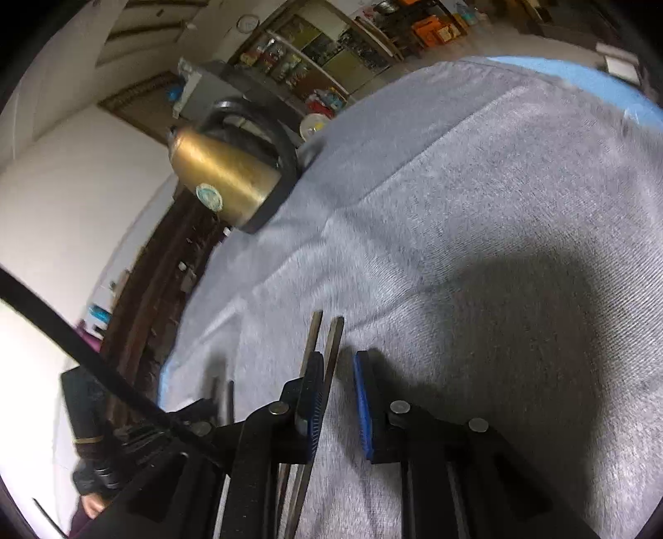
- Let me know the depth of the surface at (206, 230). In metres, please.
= 0.76
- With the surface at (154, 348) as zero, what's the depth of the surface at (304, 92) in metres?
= 2.68
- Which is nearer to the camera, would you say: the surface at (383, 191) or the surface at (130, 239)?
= surface at (383, 191)
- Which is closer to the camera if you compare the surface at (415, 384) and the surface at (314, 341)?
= surface at (415, 384)
